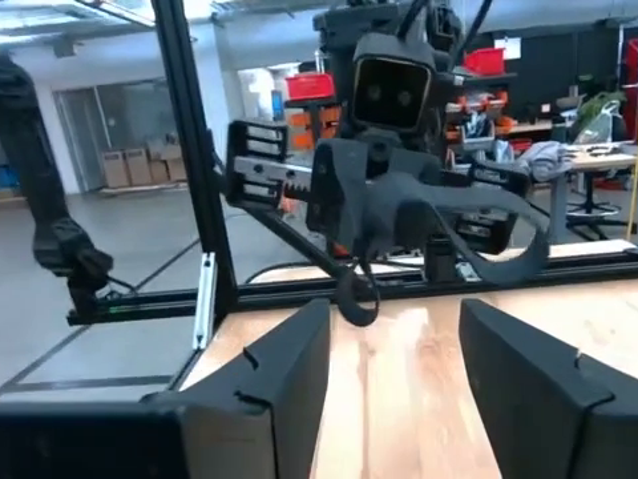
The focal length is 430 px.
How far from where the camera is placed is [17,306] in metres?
3.192

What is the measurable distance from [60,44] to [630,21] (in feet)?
19.573

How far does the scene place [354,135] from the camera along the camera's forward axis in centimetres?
26.6

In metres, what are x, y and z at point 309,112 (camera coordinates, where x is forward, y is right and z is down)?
(2.585, -0.053, -0.759)

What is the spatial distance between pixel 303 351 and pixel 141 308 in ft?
2.395

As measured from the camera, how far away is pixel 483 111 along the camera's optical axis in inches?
80.29

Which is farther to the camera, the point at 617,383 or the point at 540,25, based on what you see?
the point at 540,25

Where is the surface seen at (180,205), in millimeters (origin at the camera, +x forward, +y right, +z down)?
(5297, -1651, -406)

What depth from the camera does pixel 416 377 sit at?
1.583 ft

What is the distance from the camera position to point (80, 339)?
8.479 ft

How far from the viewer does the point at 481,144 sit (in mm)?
2078

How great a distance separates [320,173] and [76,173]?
6131 millimetres

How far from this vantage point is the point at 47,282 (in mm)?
3594

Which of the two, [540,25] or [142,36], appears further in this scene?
[142,36]

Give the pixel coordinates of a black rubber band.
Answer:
(511, 246)

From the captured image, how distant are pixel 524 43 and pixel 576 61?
54.3 cm

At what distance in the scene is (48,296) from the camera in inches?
131.02

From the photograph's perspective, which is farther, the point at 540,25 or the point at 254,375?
the point at 540,25
